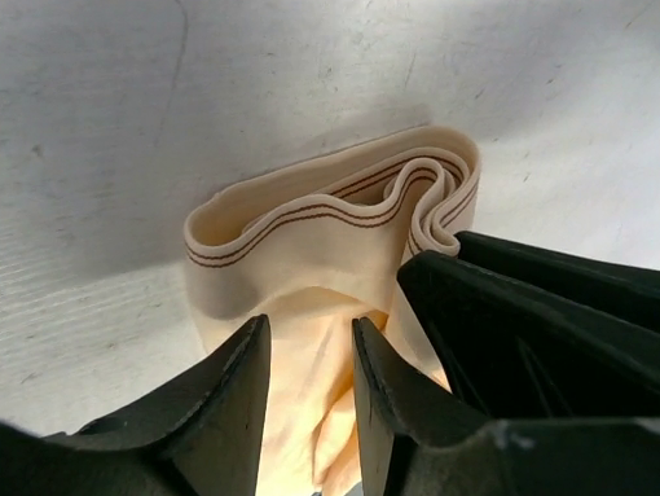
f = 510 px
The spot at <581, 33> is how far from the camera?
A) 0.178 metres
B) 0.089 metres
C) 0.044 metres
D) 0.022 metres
A) 0.178 metres
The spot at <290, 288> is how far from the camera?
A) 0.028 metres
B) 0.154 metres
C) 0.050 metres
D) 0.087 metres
B) 0.154 metres
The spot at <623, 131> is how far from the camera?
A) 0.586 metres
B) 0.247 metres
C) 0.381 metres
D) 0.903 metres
B) 0.247 metres
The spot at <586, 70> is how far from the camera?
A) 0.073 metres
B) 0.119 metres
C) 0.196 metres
C) 0.196 metres
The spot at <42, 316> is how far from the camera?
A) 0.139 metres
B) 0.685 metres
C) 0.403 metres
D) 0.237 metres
A) 0.139 metres
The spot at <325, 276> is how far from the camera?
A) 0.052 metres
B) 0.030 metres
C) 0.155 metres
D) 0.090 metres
C) 0.155 metres
